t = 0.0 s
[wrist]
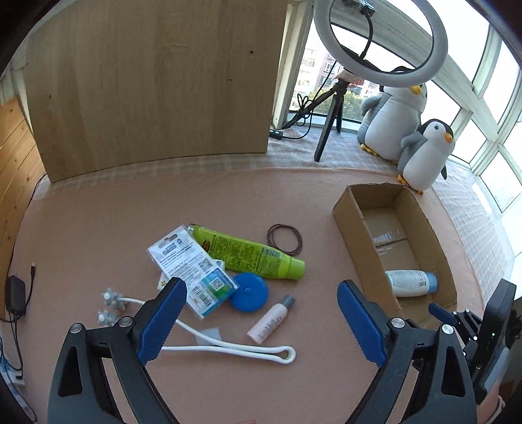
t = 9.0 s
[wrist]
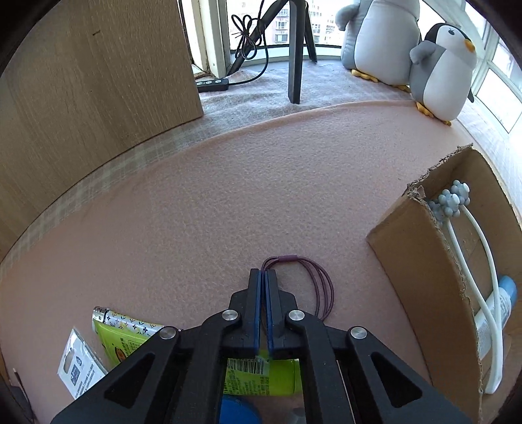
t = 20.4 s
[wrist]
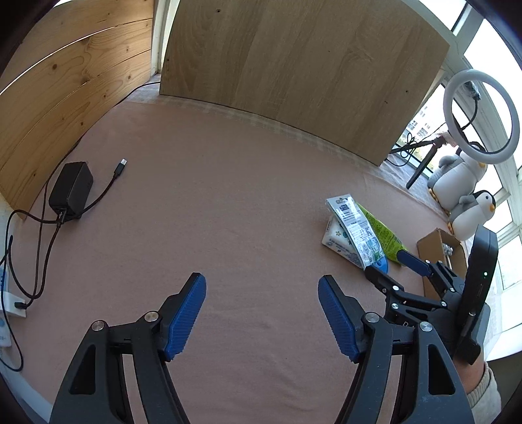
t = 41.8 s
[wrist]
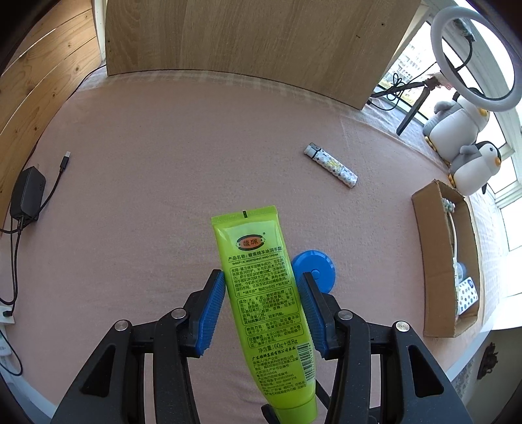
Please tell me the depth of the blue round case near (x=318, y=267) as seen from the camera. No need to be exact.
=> around 19 centimetres
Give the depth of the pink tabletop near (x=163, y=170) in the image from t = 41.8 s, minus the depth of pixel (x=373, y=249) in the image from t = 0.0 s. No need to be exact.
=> -5 centimetres
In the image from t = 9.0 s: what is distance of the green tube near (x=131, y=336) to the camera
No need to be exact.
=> around 9 centimetres
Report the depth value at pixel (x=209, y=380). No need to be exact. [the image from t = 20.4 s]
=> around 14 centimetres
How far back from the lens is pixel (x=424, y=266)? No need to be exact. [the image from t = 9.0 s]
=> around 8 centimetres
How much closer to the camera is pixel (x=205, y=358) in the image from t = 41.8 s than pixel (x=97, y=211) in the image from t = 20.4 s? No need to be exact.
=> 4 centimetres
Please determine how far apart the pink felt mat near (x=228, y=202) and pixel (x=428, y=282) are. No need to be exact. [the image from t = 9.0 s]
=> around 15 centimetres
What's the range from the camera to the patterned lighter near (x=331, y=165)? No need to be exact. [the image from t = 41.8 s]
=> around 25 centimetres
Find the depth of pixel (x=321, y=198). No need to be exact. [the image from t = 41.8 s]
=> around 24 centimetres
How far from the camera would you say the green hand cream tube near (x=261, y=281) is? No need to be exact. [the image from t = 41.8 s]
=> around 11 centimetres
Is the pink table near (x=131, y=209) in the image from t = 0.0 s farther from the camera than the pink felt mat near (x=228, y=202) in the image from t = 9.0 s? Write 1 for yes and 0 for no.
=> 1
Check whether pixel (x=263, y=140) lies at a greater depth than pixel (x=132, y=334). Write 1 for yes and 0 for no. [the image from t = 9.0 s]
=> 1
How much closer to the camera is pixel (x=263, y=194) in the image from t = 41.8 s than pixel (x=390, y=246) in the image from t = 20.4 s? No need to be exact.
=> 6 centimetres
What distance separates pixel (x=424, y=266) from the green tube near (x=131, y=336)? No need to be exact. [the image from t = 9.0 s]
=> around 17 centimetres
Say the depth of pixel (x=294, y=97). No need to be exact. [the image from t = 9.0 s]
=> around 21 centimetres
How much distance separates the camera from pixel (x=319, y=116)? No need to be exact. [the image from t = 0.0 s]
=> around 51 centimetres
